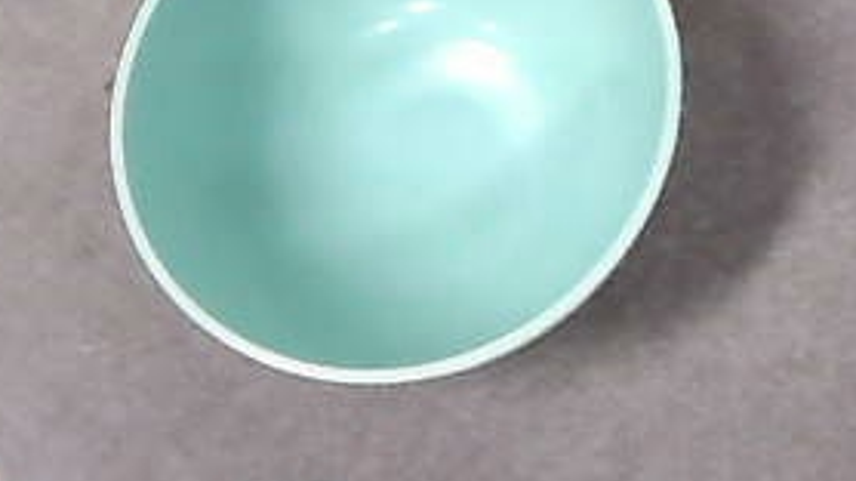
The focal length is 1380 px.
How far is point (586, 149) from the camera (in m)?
0.313
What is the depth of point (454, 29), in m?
0.335
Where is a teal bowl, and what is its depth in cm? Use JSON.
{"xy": [395, 87], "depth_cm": 34.1}
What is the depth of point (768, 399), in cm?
29.8
